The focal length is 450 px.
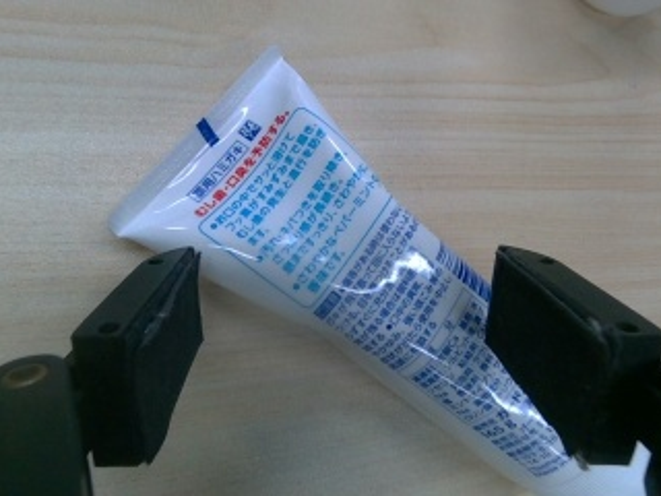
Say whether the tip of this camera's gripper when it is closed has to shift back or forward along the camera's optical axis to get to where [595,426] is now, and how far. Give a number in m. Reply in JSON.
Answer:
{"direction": "back", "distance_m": 0.042}

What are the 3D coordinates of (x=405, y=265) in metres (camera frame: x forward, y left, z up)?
(0.109, -0.018, -0.004)

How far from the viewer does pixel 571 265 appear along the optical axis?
17.6cm

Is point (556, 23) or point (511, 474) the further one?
point (556, 23)

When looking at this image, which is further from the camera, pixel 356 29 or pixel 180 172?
pixel 356 29

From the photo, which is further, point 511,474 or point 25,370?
point 511,474

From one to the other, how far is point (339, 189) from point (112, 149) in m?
0.059

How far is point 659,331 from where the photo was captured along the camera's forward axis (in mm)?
68

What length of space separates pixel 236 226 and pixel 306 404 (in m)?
0.059

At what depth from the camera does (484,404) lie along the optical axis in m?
0.109

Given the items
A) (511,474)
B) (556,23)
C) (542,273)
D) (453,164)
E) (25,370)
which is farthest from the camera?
(556,23)

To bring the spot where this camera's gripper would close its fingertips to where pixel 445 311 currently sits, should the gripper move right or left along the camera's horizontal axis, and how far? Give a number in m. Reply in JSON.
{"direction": "right", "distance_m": 0.026}

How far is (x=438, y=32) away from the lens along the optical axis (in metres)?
0.154

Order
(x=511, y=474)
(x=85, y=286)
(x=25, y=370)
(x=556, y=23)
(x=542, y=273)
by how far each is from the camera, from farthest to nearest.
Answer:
(x=556, y=23)
(x=511, y=474)
(x=85, y=286)
(x=542, y=273)
(x=25, y=370)

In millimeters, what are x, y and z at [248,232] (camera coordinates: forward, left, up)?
(104, 19, 4)

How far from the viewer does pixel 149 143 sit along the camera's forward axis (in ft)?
0.378

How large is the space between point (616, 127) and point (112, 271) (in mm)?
195

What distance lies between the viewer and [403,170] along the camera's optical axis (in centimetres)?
14.7

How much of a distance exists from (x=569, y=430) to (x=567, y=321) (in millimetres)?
18

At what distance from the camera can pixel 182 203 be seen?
0.104 m

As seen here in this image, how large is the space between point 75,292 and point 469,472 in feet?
0.442

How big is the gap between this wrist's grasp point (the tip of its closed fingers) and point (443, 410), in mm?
46

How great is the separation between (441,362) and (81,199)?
99 mm

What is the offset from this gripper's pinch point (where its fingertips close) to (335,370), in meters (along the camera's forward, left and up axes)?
(0.020, 0.001, -0.029)

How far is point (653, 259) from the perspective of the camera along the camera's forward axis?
19.4 centimetres

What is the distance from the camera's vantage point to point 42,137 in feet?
0.345

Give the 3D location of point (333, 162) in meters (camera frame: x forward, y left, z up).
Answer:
(0.110, -0.001, 0.021)
